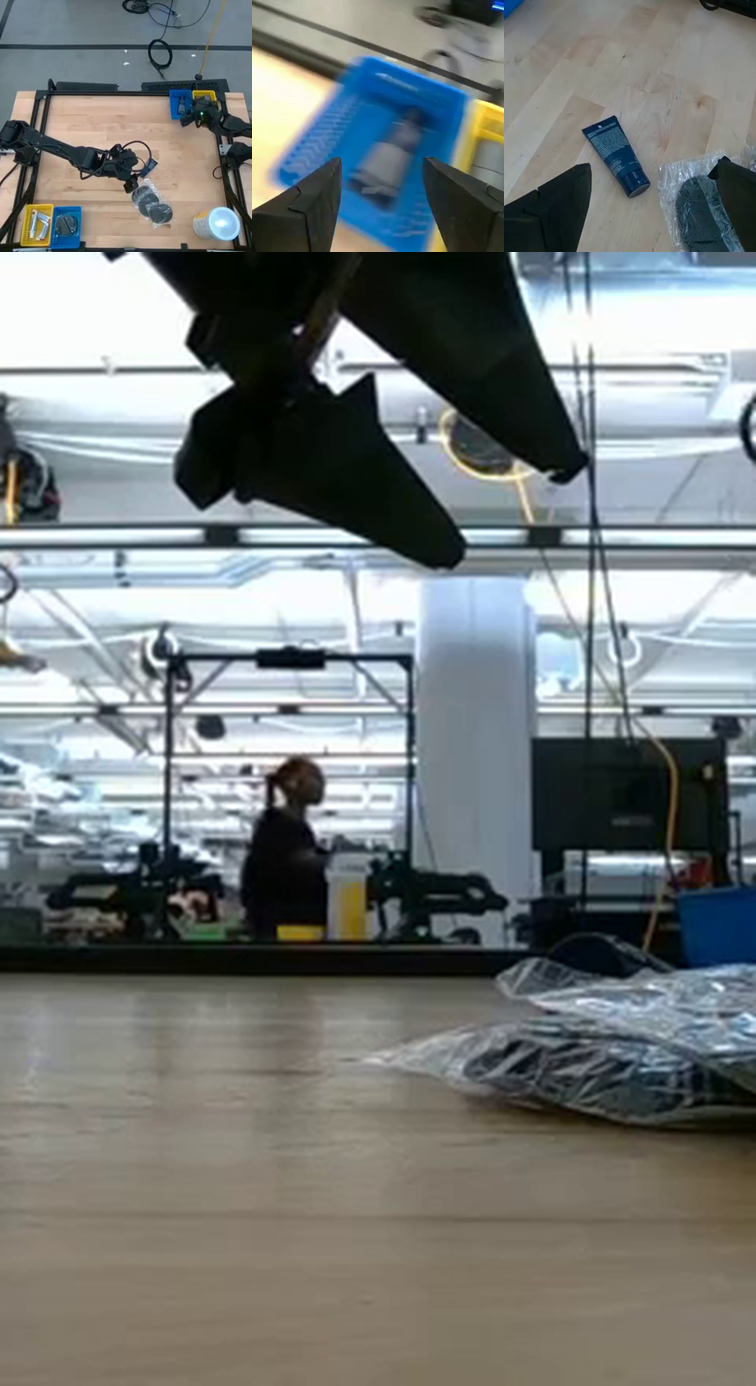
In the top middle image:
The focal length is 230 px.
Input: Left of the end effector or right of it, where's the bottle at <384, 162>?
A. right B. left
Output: A
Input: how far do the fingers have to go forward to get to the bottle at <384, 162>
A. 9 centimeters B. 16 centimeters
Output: A
